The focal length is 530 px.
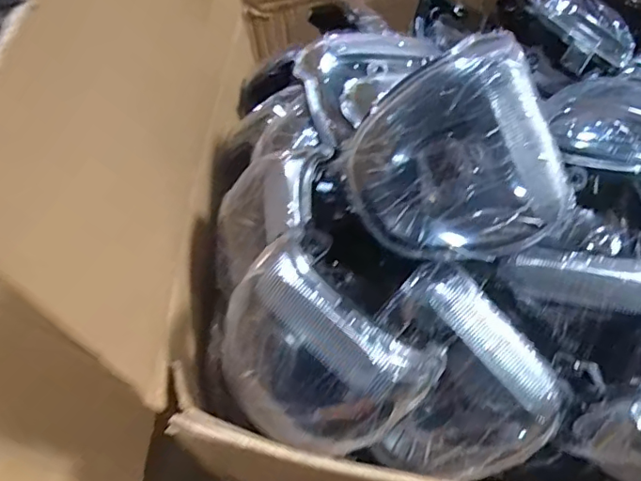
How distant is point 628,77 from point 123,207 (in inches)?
16.80

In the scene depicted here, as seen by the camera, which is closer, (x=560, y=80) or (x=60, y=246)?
(x=60, y=246)

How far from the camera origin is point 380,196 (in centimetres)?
34.8

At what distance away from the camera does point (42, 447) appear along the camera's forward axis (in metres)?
0.45

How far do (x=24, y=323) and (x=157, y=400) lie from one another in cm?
14.0

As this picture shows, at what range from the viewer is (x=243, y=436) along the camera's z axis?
1.111 ft

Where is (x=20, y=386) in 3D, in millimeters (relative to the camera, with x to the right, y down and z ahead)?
(-238, 116, 423)

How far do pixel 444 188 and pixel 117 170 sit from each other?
0.656 ft

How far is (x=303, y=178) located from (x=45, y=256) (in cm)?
17.0

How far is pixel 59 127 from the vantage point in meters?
0.25

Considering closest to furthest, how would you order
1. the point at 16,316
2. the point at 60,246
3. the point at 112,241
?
the point at 60,246 → the point at 112,241 → the point at 16,316

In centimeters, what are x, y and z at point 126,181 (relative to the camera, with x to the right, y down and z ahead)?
(-12.0, -3.6, 32.8)

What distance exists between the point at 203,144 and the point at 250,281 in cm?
19.6

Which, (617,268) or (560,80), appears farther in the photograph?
(560,80)

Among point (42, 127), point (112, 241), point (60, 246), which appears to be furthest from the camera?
point (112, 241)

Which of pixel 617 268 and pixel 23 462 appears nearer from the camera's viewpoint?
pixel 617 268

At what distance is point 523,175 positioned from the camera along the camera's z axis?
31.0 centimetres

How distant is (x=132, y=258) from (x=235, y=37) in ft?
0.99

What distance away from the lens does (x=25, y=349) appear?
420 mm

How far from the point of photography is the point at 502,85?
30.0 cm

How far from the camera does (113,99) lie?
0.939 feet

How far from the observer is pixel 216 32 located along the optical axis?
491 millimetres

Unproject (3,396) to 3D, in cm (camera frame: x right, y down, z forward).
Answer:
(-24.4, 12.0, 41.0)
